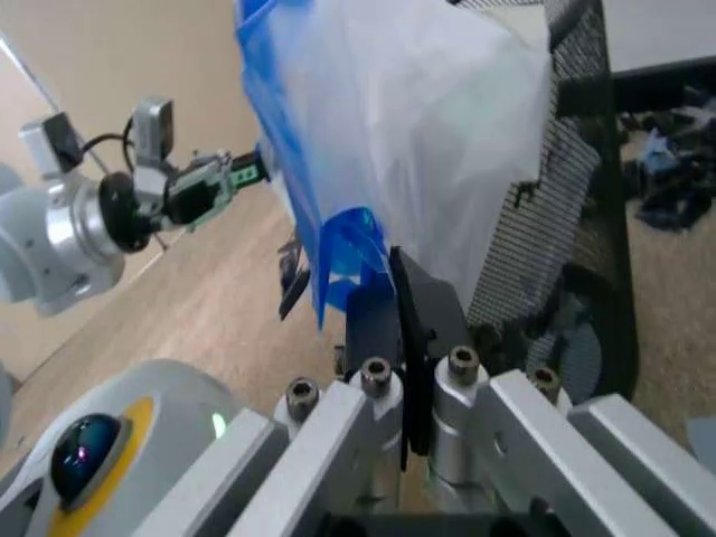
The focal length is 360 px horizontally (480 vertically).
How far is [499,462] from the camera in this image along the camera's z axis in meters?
0.078

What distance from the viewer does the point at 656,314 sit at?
1.182 feet

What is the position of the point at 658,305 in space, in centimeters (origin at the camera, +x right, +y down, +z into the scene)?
(30.8, 2.6, 36.4)

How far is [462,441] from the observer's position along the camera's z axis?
89mm

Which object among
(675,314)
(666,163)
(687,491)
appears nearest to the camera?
(687,491)

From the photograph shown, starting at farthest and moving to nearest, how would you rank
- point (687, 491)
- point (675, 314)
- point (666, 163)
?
point (666, 163)
point (675, 314)
point (687, 491)

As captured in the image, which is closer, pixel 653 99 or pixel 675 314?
pixel 675 314

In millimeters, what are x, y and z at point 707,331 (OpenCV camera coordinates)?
(320, 41, 326)

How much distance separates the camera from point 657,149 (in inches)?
17.87

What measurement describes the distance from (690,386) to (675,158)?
0.234 metres

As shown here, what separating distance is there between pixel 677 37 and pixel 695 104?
68 millimetres

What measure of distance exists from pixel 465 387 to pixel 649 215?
0.468 m

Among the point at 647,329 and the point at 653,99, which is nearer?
the point at 647,329

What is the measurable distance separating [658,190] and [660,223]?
0.037 meters

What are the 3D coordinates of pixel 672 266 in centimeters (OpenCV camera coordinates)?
(33.4, -0.4, 37.6)

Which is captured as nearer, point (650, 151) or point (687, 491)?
point (687, 491)

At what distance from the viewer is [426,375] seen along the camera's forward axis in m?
0.095

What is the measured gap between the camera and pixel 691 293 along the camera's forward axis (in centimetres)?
35.2

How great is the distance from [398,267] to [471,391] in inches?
1.90

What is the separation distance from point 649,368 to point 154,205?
52.8 cm

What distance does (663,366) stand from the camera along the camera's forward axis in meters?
0.331

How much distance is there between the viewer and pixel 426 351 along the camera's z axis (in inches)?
3.77

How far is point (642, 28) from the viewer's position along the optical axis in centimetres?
47.3
